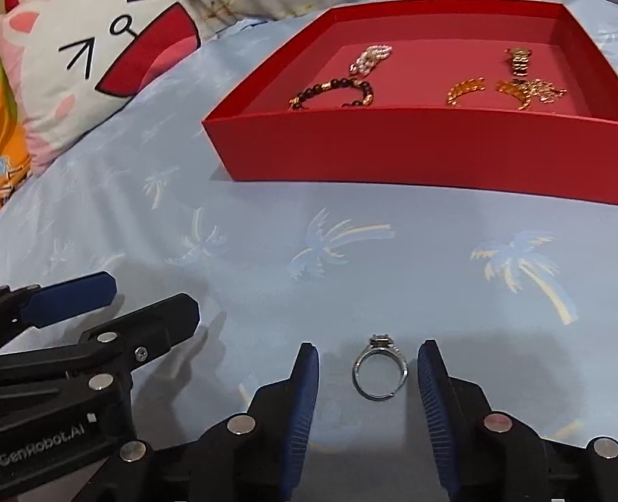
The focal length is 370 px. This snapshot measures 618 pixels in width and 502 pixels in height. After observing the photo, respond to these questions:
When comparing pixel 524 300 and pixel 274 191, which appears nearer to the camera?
pixel 524 300

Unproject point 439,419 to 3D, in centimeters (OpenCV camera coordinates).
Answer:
(3.1, 4.2, 8.1)

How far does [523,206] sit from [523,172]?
17 millimetres

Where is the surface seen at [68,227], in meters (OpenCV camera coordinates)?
(-0.228, -0.023, 0.292)

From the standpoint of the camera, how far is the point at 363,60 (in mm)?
289

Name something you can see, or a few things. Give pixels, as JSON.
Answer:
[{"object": "silver ring", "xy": [379, 368]}]

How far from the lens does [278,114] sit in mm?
182

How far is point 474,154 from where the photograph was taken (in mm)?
157

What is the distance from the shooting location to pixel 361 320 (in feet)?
0.478

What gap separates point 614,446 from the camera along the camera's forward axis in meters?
0.050

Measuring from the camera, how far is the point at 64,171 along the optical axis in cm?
41.0

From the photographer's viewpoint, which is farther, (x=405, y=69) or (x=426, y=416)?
(x=405, y=69)

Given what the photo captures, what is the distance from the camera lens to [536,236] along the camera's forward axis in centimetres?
14.5

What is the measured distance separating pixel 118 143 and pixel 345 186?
0.319m

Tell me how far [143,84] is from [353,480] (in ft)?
1.885

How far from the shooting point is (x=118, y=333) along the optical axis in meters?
0.109

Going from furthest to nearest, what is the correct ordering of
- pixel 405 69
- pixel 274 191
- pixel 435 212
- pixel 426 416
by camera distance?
pixel 405 69 > pixel 274 191 > pixel 435 212 > pixel 426 416

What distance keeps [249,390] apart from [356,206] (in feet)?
0.349
